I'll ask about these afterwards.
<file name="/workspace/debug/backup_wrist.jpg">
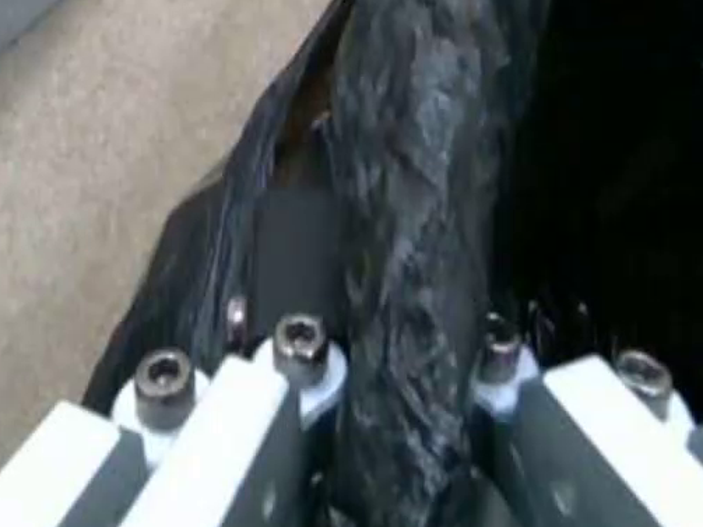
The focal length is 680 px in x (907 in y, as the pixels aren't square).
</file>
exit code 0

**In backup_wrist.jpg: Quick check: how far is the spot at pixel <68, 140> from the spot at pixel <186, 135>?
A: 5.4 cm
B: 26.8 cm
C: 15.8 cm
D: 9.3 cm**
D

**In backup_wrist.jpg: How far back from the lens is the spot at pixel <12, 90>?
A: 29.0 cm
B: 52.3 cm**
B

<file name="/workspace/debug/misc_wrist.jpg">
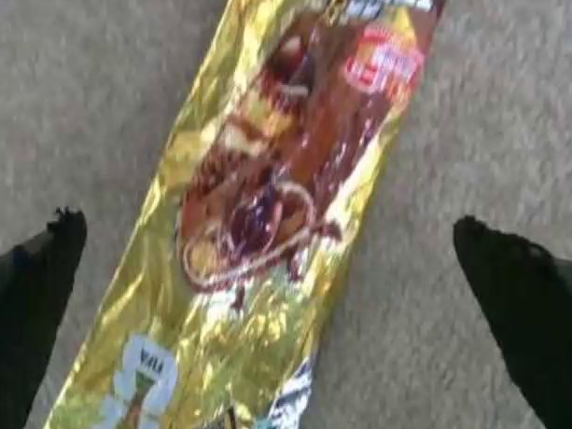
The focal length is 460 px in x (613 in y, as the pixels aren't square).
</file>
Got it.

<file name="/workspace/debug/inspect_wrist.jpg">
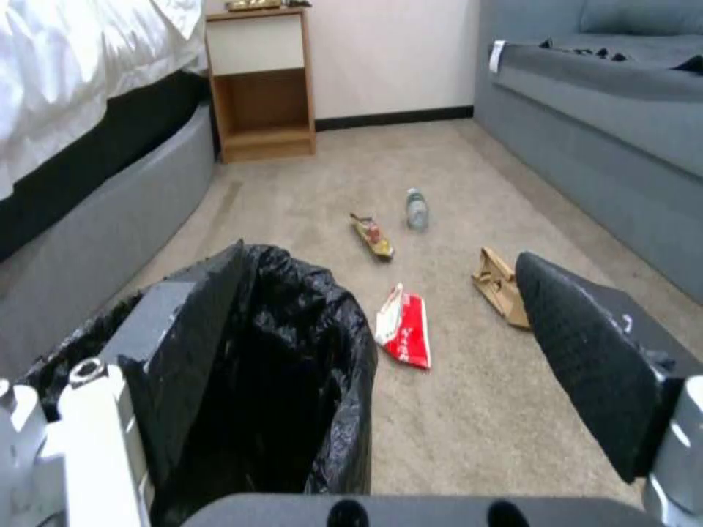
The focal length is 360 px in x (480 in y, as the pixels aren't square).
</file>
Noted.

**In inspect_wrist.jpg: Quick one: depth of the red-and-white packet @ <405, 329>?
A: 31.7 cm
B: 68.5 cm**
B

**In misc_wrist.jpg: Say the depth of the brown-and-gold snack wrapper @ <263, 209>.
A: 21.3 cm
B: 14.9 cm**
B

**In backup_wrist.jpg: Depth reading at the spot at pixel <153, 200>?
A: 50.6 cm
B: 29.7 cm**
A

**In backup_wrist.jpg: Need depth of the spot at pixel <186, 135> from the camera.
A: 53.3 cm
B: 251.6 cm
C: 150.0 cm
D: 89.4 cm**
A

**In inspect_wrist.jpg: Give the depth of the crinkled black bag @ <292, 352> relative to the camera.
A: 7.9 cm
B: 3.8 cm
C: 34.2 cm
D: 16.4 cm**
C

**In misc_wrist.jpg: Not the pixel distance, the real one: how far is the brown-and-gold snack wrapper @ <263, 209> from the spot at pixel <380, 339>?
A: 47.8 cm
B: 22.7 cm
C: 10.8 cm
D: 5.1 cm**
D

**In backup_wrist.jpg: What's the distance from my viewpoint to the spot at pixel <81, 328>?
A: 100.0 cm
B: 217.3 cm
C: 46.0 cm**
C

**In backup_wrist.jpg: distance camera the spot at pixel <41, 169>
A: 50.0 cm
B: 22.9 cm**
A

